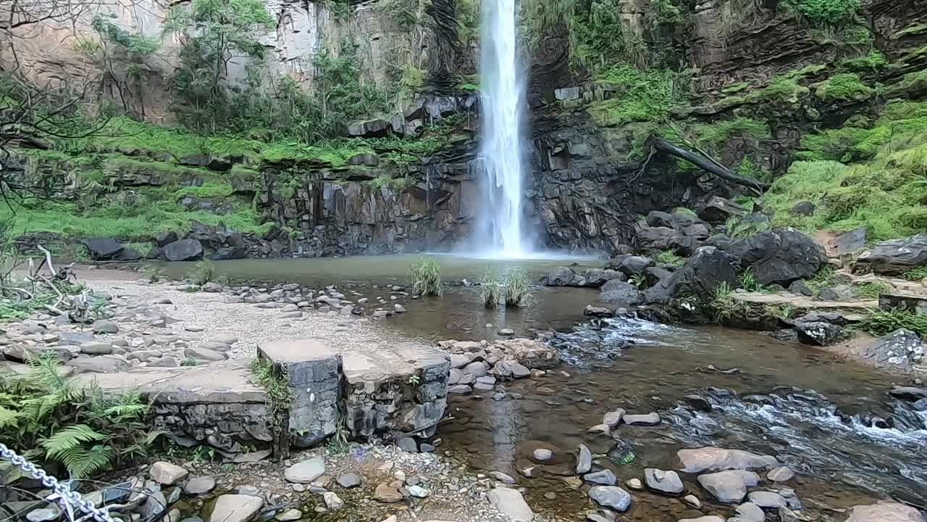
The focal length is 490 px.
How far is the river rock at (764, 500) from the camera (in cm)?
317.6
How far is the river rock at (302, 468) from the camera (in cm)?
332.0
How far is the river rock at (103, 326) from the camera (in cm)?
593.4
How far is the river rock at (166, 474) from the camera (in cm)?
309.8
